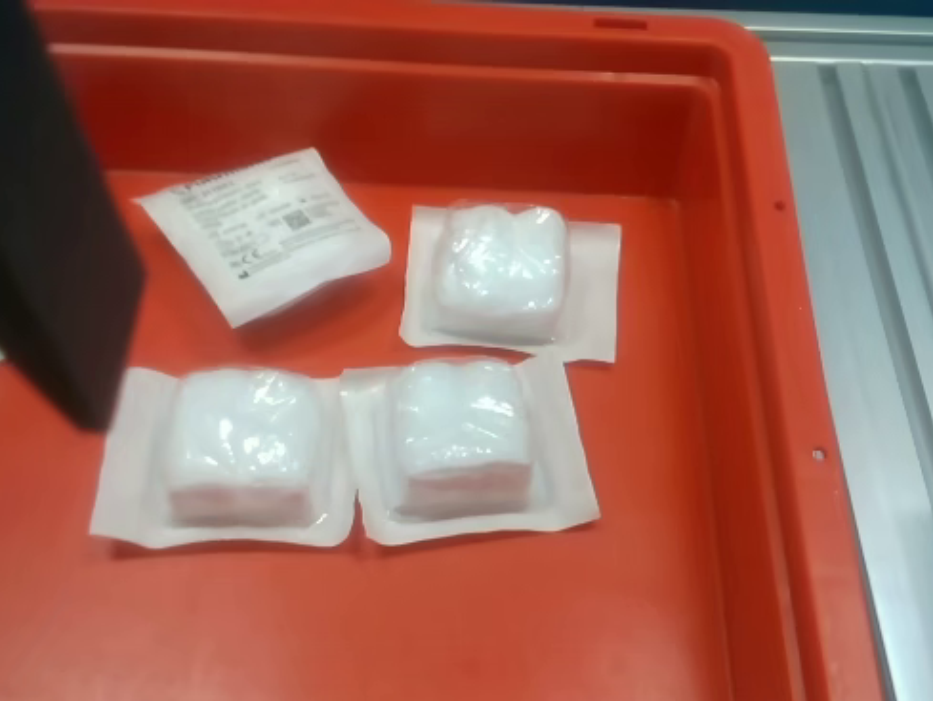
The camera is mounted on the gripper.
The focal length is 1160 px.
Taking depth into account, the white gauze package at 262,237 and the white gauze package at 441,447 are 11.4 centimeters apart.
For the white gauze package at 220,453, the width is 8.2 centimeters.
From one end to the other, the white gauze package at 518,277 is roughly 8.5 centimeters.
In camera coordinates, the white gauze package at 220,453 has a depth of 38.8 centimeters.
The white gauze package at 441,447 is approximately 8.2 centimeters in width.
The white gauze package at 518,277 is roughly 5.7 centimeters across.
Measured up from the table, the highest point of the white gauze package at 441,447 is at 3.3 centimeters.
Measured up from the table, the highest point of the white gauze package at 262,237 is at 3.1 centimeters.
